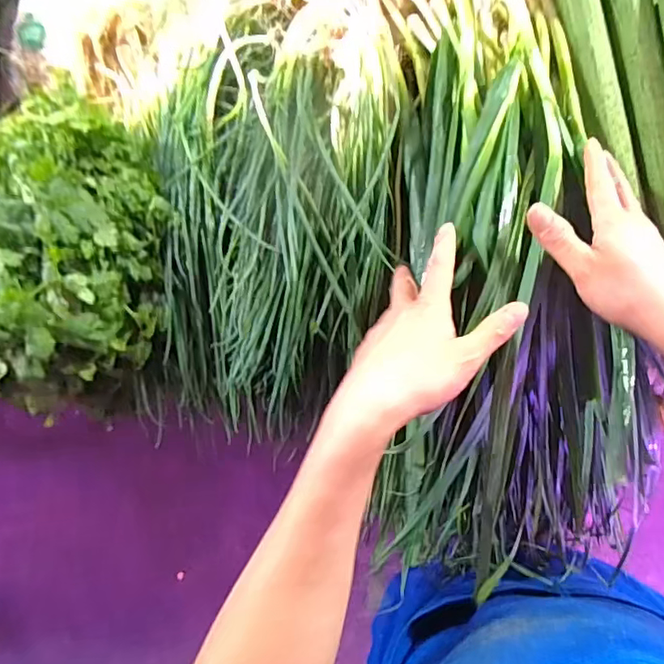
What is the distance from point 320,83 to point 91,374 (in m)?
0.328

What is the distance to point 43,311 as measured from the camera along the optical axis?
0.457m

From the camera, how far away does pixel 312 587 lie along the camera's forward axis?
1.041 ft

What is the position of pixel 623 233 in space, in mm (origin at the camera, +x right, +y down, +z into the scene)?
(212, -69, 358)

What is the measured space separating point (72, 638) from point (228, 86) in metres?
1.493

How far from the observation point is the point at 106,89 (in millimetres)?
597

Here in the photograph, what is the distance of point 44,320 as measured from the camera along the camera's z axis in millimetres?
457

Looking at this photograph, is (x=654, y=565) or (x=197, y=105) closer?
(x=197, y=105)

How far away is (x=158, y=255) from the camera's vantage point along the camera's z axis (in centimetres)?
49.3

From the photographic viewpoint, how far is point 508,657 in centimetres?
29.3

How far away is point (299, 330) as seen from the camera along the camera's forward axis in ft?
1.586

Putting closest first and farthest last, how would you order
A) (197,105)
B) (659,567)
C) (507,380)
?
(507,380), (197,105), (659,567)

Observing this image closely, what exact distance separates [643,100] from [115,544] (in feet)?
4.959

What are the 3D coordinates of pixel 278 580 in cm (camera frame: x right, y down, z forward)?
(-3.1, 15.8, 32.2)

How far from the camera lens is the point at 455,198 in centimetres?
43.1

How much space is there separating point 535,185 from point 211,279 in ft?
0.952

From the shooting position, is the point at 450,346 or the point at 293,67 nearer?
the point at 450,346

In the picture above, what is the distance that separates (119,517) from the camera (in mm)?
1449

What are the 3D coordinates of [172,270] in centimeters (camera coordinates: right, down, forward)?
(-13.1, -4.9, 48.9)

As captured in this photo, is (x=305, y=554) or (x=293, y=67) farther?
(x=293, y=67)

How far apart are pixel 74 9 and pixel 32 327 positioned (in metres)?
0.358

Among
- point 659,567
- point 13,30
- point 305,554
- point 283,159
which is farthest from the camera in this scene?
point 659,567

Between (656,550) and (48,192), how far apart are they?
4.651ft
